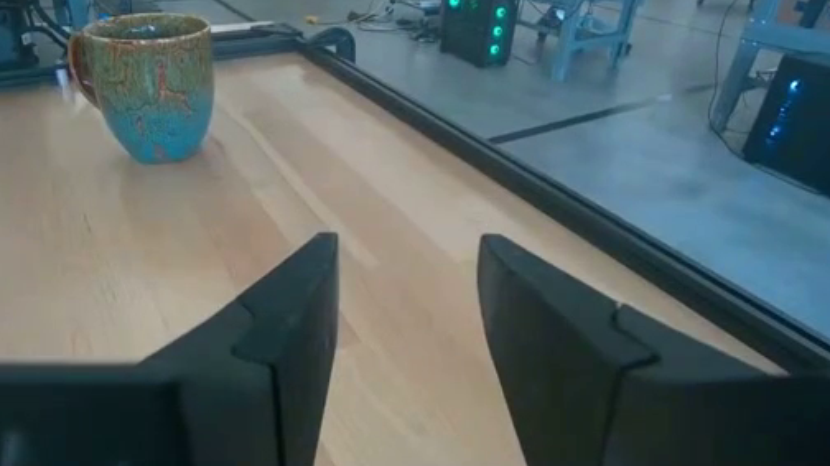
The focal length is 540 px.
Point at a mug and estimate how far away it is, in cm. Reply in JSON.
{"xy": [137, 55], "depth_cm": 40.8}
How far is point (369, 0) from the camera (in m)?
4.198
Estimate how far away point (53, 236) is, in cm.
36.9
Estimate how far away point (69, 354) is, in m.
0.279
